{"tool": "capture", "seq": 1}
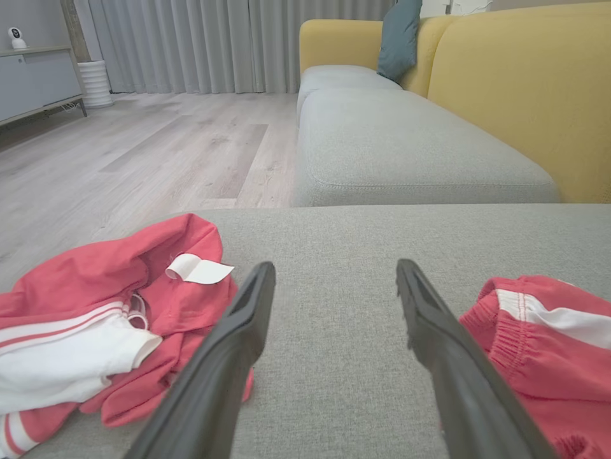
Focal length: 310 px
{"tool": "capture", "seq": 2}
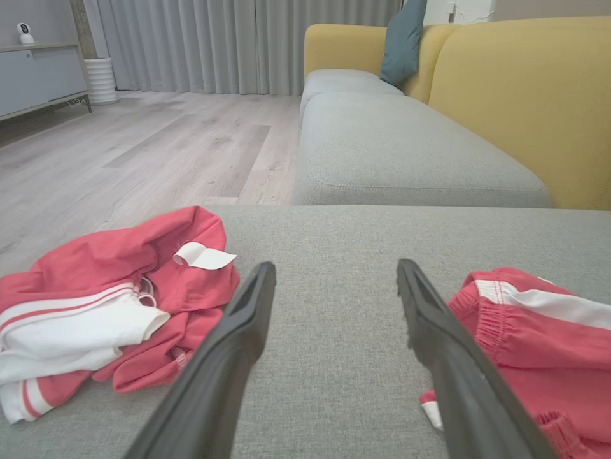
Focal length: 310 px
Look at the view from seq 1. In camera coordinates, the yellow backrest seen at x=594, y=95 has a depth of 570 mm.
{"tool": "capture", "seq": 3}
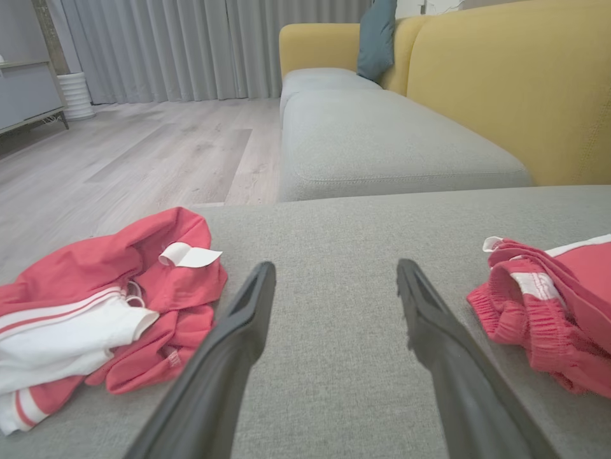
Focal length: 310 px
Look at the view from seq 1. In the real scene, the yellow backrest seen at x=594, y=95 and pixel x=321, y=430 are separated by 801 mm, point to point.
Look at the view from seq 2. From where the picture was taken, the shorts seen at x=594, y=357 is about 176 mm away.
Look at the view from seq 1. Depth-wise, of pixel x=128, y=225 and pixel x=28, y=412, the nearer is pixel x=28, y=412.
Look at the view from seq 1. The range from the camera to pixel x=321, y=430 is 185 mm.
